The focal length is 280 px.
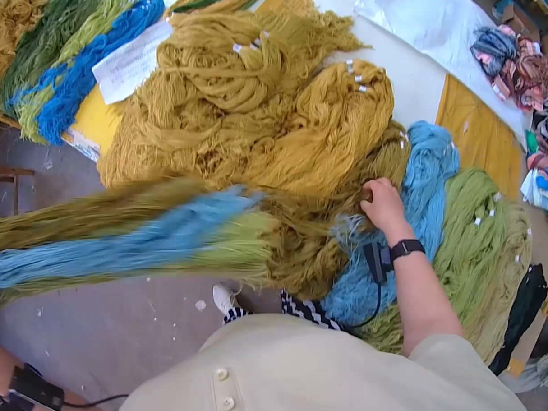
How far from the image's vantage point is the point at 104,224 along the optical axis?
30.4 centimetres

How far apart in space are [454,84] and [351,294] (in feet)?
2.302

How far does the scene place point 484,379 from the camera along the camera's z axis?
14.6 cm

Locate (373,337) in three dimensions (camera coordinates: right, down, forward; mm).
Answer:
(235, 302, 562)

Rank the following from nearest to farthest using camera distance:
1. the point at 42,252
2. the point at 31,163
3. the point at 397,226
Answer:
the point at 42,252, the point at 397,226, the point at 31,163

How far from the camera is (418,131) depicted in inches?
23.29

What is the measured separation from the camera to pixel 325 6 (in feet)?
2.198

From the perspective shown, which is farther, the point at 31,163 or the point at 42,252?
the point at 31,163

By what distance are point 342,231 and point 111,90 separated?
0.696 metres

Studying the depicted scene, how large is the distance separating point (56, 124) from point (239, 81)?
0.552m

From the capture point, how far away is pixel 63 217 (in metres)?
0.269

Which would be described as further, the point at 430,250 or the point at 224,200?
the point at 430,250

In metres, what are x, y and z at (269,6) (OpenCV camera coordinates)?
(-0.009, -0.577, 0.651)

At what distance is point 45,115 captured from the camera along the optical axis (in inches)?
22.22

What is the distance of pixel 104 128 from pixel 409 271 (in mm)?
784

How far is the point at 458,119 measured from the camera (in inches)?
26.01

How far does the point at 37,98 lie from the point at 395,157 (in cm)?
101.3

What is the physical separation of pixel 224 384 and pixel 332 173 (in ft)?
1.503

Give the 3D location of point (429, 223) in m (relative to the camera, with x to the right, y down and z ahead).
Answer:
(0.358, 0.037, 0.566)

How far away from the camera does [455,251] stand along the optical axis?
1.733ft

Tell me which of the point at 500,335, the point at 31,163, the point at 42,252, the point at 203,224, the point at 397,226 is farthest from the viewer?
the point at 31,163

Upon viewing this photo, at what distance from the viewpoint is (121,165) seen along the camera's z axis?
0.560 m
